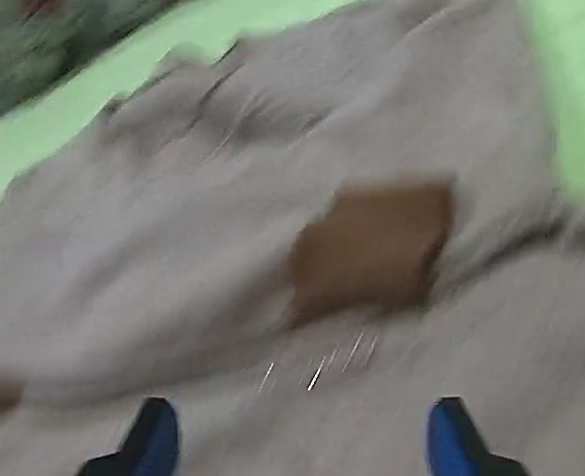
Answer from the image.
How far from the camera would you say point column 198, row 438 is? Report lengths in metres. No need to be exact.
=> 0.25 m
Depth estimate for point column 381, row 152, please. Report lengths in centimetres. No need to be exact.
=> 29 cm
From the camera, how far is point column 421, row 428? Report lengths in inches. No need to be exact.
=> 8 in
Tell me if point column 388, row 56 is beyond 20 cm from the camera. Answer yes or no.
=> yes
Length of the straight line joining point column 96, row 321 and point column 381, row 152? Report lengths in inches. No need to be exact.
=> 8 in
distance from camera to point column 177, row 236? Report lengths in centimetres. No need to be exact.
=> 34 cm
